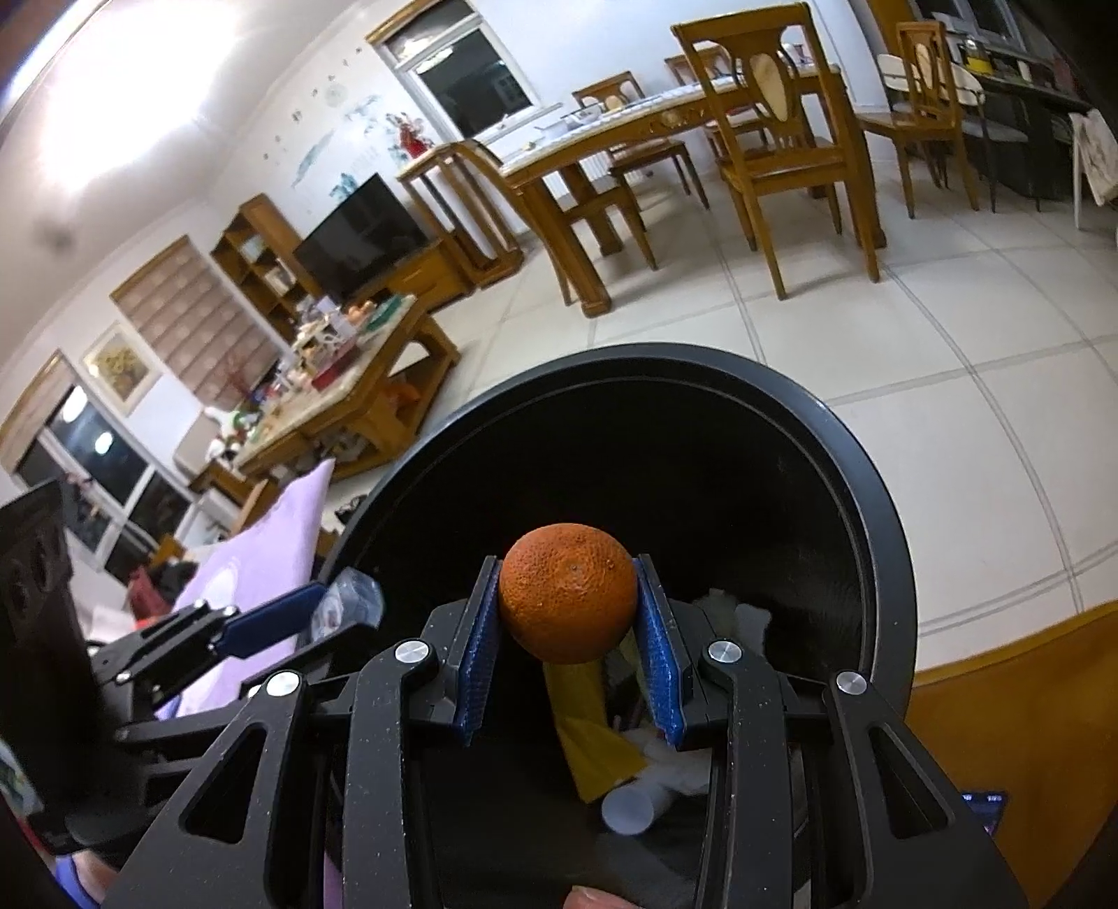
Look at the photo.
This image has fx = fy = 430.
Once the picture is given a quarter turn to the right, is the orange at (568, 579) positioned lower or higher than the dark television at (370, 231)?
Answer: lower
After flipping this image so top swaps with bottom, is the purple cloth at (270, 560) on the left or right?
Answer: left
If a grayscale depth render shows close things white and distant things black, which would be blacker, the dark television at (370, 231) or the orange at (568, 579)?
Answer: the dark television
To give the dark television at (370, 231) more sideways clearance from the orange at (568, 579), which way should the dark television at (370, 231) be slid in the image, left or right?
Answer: left
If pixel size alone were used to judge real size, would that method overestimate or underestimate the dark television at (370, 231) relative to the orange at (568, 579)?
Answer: underestimate
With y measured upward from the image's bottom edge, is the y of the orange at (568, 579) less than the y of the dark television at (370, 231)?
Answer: yes
